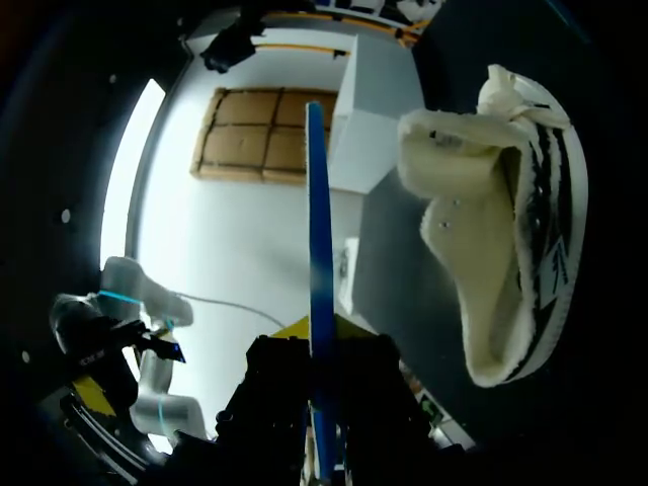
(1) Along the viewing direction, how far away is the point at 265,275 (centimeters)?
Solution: Around 148.5cm
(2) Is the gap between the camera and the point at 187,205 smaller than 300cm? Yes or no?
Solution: Yes
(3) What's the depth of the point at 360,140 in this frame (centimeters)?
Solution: Around 37.7cm
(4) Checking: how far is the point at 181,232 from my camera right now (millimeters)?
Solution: Around 1437mm
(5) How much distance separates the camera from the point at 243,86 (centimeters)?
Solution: Around 147.4cm
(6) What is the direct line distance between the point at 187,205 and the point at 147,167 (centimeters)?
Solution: Around 68.5cm
